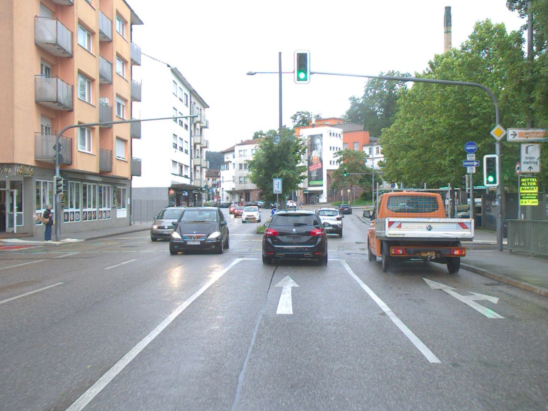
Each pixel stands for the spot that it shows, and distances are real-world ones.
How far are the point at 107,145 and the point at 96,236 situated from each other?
977 centimetres

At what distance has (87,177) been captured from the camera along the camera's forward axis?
1546 inches

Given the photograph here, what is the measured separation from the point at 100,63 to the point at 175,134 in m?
30.6

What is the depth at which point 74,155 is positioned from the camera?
34864 millimetres

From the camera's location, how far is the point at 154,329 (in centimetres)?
747

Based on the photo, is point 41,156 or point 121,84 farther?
point 121,84

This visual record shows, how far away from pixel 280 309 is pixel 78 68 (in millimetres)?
30342

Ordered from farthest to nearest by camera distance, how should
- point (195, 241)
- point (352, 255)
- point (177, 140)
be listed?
point (177, 140), point (195, 241), point (352, 255)

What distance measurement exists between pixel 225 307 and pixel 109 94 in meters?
36.3

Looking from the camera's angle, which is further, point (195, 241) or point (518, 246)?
point (195, 241)

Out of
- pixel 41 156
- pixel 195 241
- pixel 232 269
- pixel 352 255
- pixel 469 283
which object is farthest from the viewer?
pixel 41 156

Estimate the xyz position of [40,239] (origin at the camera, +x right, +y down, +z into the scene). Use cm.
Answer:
(-1198, 166, 3158)

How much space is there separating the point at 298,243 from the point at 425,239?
3449 mm

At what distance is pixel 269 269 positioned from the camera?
14693 mm

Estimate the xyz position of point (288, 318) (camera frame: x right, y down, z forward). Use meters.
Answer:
(0.19, 1.45, 8.06)

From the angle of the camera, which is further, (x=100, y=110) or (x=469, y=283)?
(x=100, y=110)

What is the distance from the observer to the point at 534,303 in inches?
379

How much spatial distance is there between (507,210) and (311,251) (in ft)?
85.5

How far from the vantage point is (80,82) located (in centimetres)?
3643

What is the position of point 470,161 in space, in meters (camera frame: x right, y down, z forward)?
(10.08, -2.14, 30.05)

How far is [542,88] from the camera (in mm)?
16782

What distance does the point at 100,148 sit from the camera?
3931cm

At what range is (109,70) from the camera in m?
41.6
